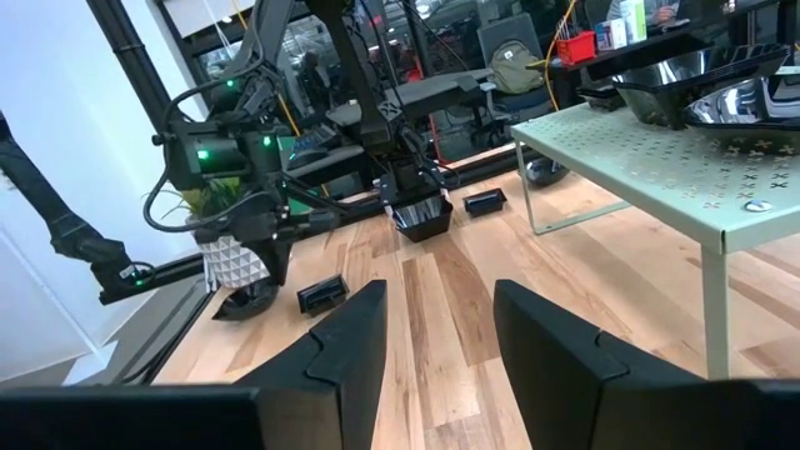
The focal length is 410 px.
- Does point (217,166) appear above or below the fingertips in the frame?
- Above.
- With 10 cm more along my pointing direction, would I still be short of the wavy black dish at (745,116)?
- Yes.
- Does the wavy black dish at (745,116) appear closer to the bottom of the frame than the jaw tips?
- No.
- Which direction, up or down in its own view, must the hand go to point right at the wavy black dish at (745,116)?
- Up.
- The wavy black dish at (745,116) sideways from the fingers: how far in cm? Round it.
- Right: 17 cm.
